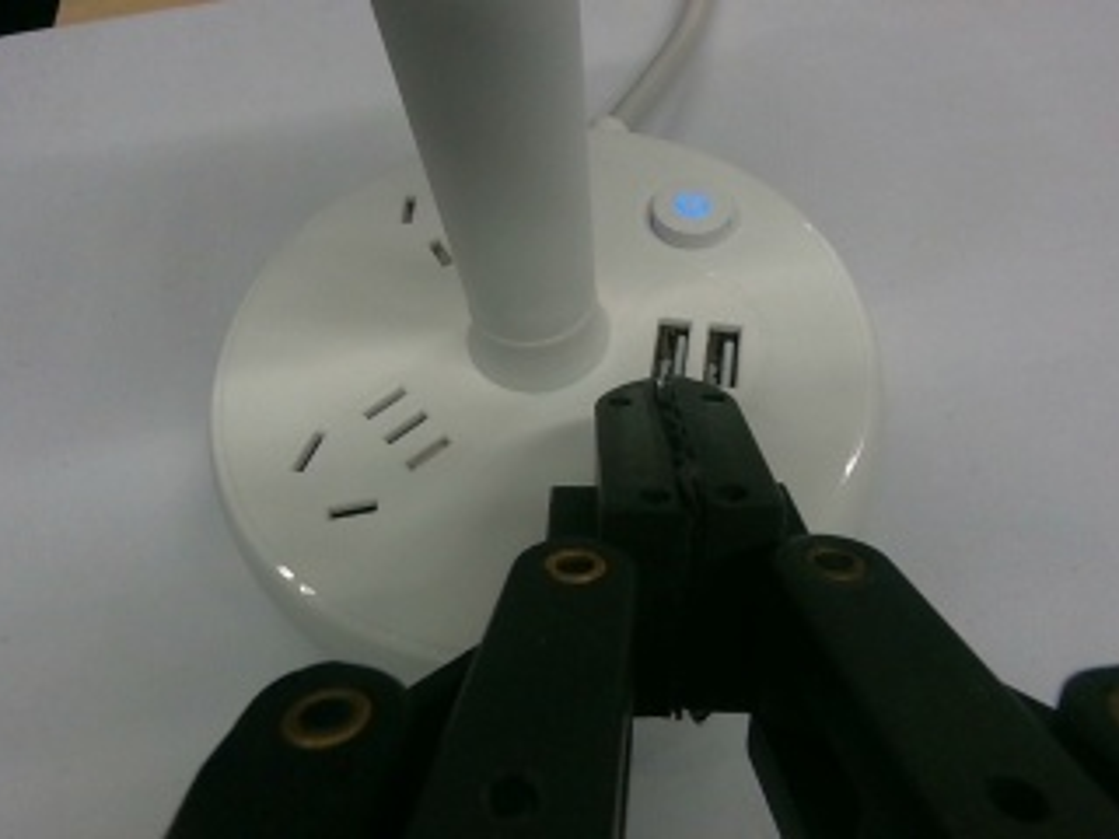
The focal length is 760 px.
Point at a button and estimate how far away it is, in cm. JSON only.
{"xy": [694, 211], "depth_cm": 14.4}
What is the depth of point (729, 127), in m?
0.204
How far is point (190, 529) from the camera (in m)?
0.151
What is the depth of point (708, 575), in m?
0.079
